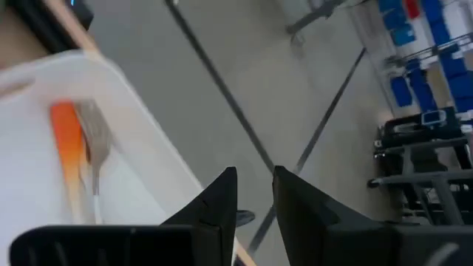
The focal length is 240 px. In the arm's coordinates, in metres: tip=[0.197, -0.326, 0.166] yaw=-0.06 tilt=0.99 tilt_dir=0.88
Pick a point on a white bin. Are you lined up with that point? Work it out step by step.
White bin: pixel (140, 199)
Going straight down, the gripper lands at: (128, 201)
Gap right in the picture ≈ 0.011 m
Gap up in the picture ≈ 0.002 m
Picture right, in the arm's axes = (cos(yaw), sin(yaw)) = (cos(-0.06), sin(-0.06)) = (0.998, -0.060)
Picture up, in the arm's axes = (-sin(yaw), cos(yaw)) = (0.060, 0.998)
Move = gap right * picture right + gap up * picture up = 0.011 * (0.998, -0.060) + 0.002 * (0.060, 0.998) = (0.011, 0.001) m
New position = tip + move = (0.197, -0.326) + (0.011, 0.001) = (0.208, -0.325) m
Length of the move = sqrt(0.011^2 + 0.001^2) = 0.011 m
Lined up (within 0.02 m)? 0.011 < 0.02, so yes
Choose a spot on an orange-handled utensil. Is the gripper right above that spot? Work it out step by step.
Orange-handled utensil: pixel (70, 159)
Going straight down, the gripper lands at: (128, 201)
Gap right in the picture ≈ -0.054 m
Gap up in the picture ≈ 0.029 m
Picture right, in the arm's axes = (cos(yaw), sin(yaw)) = (cos(-0.06), sin(-0.06)) = (0.998, -0.060)
Picture up, in the arm's axes = (-sin(yaw), cos(yaw)) = (0.060, 0.998)
Move = gap right * picture right + gap up * picture up = -0.054 * (0.998, -0.060) + 0.029 * (0.060, 0.998) = (-0.052, 0.032) m
New position = tip + move = (0.197, -0.326) + (-0.052, 0.032) = (0.145, -0.294) m
Length of the move = sqrt((-0.052)^2 + 0.032^2) = 0.061 m
Lined up (within 0.02 m)? 0.061 >= 0.02, so no
